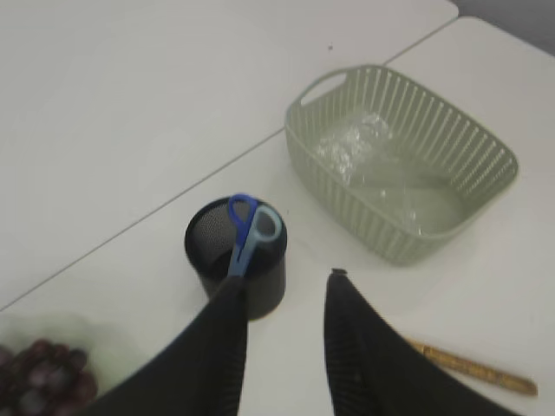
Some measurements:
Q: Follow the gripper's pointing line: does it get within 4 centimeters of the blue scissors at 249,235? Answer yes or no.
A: no
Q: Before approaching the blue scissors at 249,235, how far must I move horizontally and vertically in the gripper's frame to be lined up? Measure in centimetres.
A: left by 2.7 centimeters, then down by 8.5 centimeters
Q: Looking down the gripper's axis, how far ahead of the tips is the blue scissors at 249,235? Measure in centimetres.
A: ~21.5 centimeters
